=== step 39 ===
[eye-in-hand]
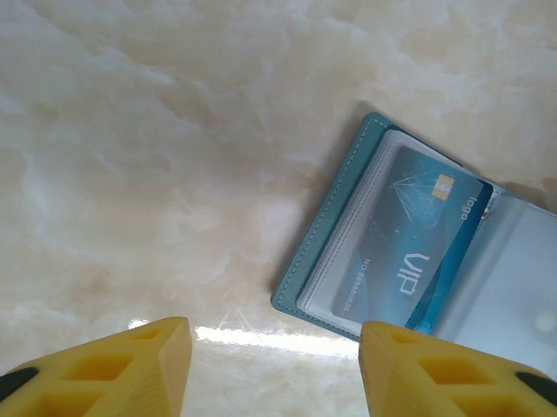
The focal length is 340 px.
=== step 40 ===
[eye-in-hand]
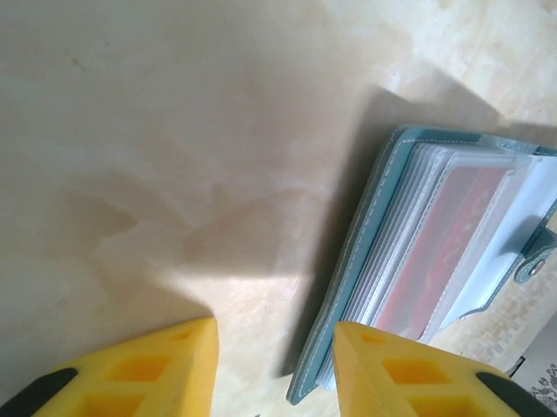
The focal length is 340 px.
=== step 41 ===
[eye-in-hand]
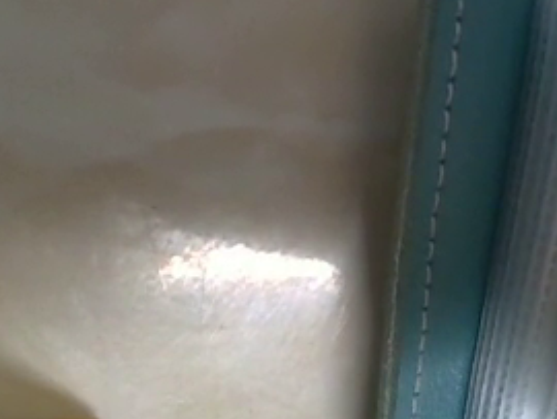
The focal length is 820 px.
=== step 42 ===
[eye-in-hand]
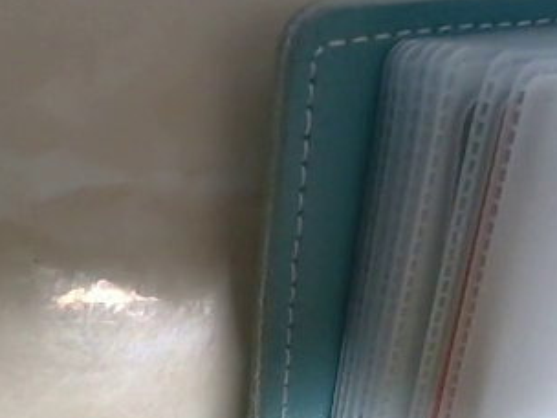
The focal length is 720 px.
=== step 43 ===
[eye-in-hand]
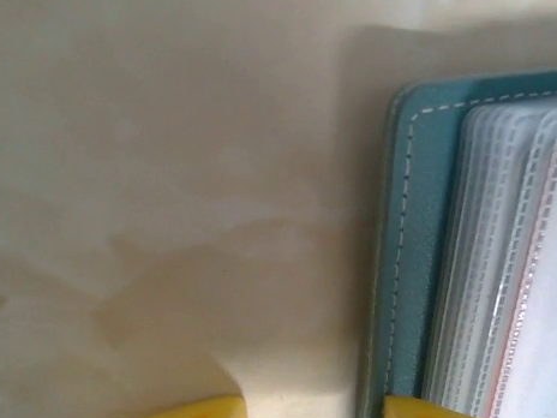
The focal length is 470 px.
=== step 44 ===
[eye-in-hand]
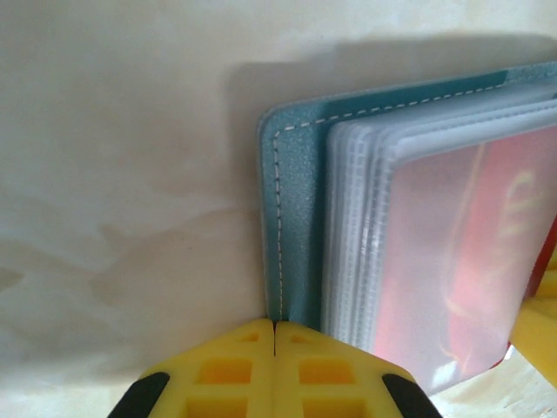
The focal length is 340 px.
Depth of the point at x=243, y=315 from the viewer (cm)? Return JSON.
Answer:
{"estimate_cm": 8.7}
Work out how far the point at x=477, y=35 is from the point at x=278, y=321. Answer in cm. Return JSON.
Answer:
{"estimate_cm": 7.9}
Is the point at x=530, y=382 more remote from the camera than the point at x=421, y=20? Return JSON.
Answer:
{"estimate": true}
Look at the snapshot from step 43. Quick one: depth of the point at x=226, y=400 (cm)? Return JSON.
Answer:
{"estimate_cm": 8.4}
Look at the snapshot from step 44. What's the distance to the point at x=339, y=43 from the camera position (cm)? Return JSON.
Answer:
{"estimate_cm": 6.2}
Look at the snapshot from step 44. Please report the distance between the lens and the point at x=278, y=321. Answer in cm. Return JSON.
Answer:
{"estimate_cm": 8.7}
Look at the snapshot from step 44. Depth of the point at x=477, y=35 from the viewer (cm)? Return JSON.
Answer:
{"estimate_cm": 7.1}
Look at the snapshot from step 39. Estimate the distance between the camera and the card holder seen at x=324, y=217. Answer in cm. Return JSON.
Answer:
{"estimate_cm": 16.0}
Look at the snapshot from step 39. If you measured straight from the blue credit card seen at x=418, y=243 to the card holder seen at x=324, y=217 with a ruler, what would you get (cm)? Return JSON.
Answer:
{"estimate_cm": 4.7}
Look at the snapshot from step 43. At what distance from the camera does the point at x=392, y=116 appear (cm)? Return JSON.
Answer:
{"estimate_cm": 7.0}
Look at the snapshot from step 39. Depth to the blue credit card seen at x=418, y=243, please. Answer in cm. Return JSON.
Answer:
{"estimate_cm": 16.2}
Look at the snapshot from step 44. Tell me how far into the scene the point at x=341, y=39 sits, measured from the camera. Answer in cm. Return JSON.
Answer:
{"estimate_cm": 6.2}
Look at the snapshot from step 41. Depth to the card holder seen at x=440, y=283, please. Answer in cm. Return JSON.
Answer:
{"estimate_cm": 8.9}
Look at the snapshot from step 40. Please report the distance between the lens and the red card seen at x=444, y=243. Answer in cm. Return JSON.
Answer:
{"estimate_cm": 11.6}
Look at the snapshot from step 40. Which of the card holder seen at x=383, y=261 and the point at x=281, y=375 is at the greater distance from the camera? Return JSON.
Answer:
{"estimate": "point at x=281, y=375"}
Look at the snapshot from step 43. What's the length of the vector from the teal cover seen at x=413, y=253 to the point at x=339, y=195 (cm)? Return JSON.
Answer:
{"estimate_cm": 1.5}
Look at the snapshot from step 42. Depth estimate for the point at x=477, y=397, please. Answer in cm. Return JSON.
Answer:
{"estimate_cm": 8.9}
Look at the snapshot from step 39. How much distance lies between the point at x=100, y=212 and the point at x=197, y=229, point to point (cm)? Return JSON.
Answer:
{"estimate_cm": 4.6}
